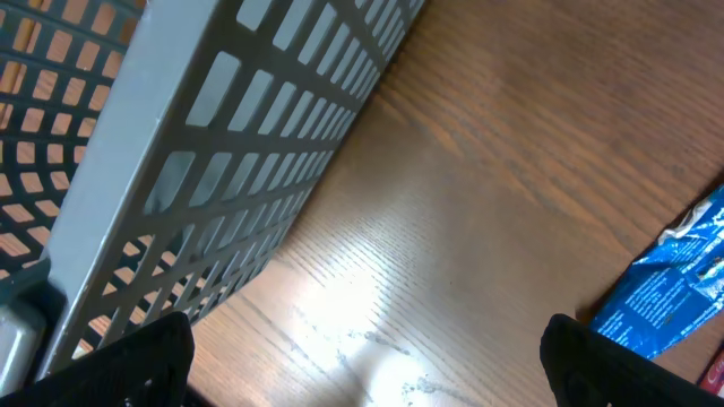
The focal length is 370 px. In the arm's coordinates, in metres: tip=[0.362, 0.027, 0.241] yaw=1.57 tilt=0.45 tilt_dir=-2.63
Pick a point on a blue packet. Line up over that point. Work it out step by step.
Blue packet: at (668, 295)
Where the gripper would land: (426, 222)
Gap right in the image ≈ 0.184 m
Gap up in the image ≈ -0.047 m
Image right, in the arm's axes = (cos(yaw), sin(yaw)) = (cos(1.57), sin(1.57)) = (0.001, 1.000)
Image up, in the arm's axes = (-sin(yaw), cos(yaw)) = (-1.000, 0.001)
Move = gap right * image right + gap up * image up = 0.184 * (0.001, 1.000) + (-0.047) * (-1.000, 0.001) = (0.047, 0.184) m
Target = tip + move = (0.362, 0.027) + (0.047, 0.184) = (0.409, 0.211) m
Distance to move = sqrt(0.047^2 + 0.184^2) = 0.190 m
Lined up before the move (within 0.02 m)? 0.190 >= 0.02, so no
